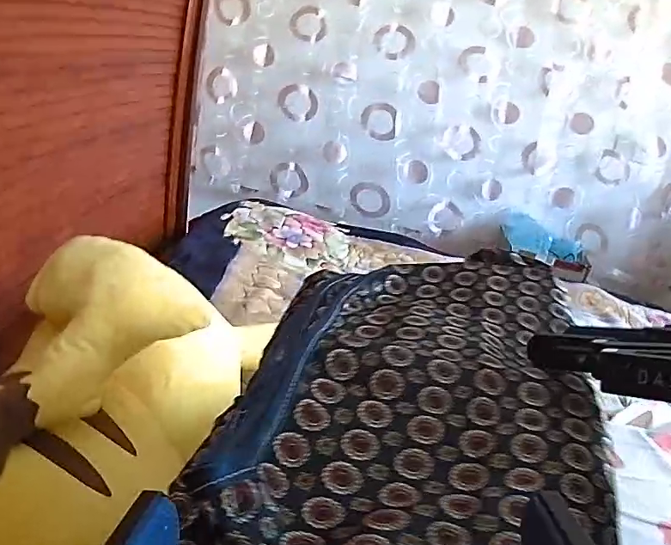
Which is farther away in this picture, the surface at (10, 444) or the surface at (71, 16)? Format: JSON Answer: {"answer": "surface at (71, 16)"}
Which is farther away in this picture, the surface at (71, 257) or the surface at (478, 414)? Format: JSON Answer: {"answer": "surface at (71, 257)"}
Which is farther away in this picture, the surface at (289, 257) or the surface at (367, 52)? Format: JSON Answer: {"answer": "surface at (367, 52)"}
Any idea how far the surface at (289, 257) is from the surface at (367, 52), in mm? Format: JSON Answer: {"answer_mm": 1076}
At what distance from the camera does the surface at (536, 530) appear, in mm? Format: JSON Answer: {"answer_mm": 95}
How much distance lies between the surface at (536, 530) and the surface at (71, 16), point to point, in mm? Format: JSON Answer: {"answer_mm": 775}
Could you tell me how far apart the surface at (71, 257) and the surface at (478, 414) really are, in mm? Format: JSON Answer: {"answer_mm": 381}
